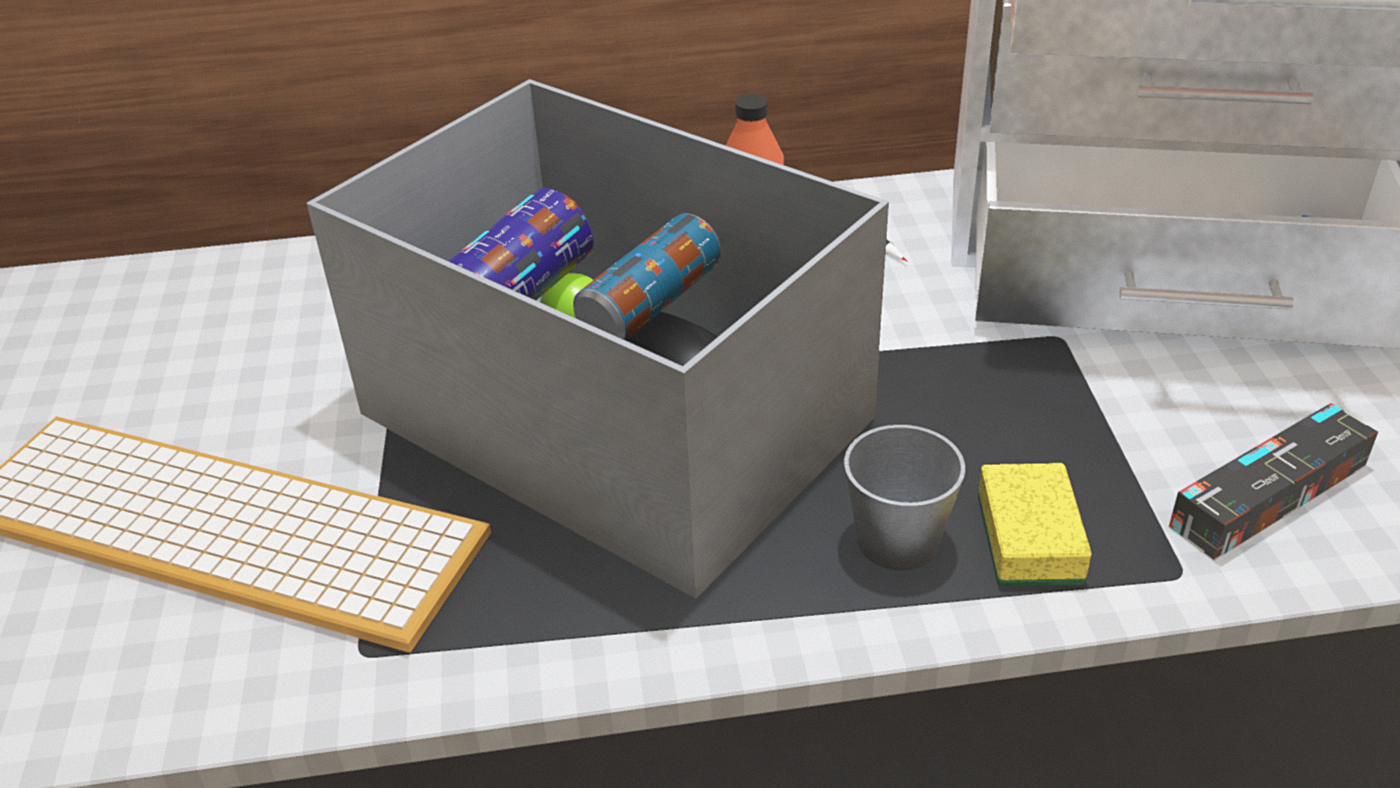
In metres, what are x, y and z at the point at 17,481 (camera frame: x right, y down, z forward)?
(-0.575, 0.074, 1.120)

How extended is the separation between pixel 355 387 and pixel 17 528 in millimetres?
291

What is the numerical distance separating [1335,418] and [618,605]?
0.606 metres

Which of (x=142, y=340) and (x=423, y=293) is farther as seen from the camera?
(x=142, y=340)

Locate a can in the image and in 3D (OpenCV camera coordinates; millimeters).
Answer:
(649,277), at (-40, -92, 1044)

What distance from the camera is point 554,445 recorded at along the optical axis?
40.18 inches

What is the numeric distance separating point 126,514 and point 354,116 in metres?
0.605

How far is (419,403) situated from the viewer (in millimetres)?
1118

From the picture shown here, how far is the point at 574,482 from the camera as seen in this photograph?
1.031 metres

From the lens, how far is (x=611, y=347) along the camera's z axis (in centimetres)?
90.7

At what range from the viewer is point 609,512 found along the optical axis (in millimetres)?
1023

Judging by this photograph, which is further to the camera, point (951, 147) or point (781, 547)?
point (951, 147)

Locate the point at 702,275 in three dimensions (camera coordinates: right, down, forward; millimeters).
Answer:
(2, -98, 1095)

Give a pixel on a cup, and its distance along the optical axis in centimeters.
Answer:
[905,479], 105.5 centimeters

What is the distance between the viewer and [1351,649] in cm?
175.6

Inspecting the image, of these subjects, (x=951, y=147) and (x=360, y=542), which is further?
(x=951, y=147)

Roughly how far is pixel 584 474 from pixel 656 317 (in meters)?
0.201

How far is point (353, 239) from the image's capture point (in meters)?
1.042

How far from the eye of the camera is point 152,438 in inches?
46.53
